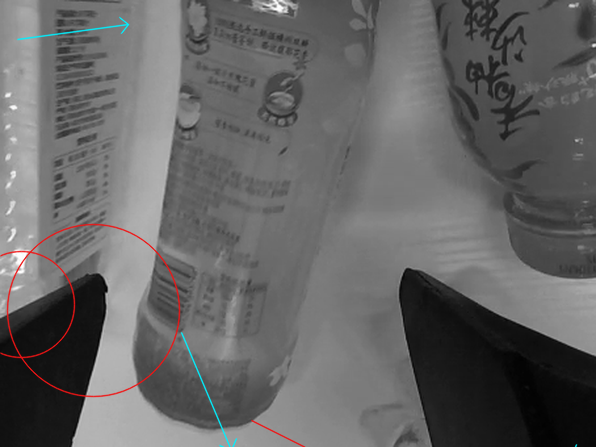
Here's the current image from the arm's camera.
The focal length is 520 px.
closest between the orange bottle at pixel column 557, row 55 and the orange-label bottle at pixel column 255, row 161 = the orange bottle
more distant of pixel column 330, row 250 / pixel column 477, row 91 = pixel column 330, row 250
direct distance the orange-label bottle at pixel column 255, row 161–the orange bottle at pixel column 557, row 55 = 3.2 inches
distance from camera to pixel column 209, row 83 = 5.8 inches
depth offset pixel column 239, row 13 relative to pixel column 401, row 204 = -2.9 inches
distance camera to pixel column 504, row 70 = 4.8 inches
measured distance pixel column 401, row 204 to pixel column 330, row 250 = 1.4 inches
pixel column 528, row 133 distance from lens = 5.0 inches
